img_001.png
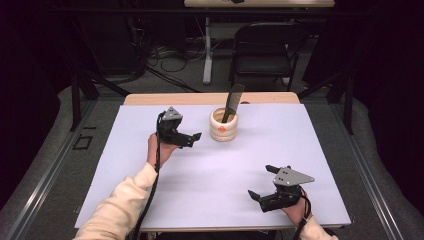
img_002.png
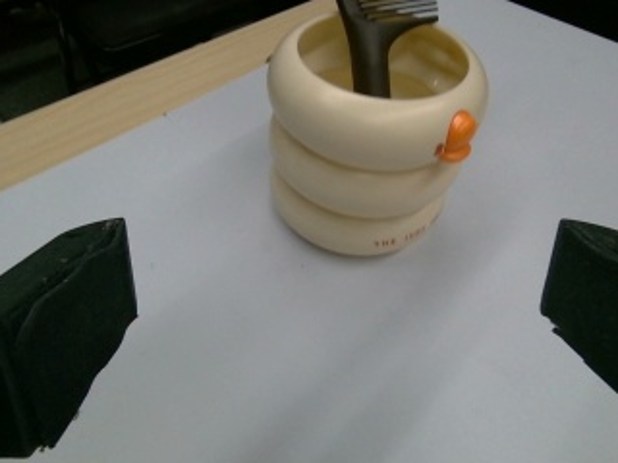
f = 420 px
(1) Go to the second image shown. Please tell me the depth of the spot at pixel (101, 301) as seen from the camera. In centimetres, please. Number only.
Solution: 8
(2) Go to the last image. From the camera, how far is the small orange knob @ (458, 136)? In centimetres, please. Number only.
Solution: 17
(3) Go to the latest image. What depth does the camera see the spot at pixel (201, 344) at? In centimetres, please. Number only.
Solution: 20
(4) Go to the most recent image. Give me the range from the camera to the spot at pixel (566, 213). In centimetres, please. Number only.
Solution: 27
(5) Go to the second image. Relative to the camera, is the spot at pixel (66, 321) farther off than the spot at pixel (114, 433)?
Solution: nope
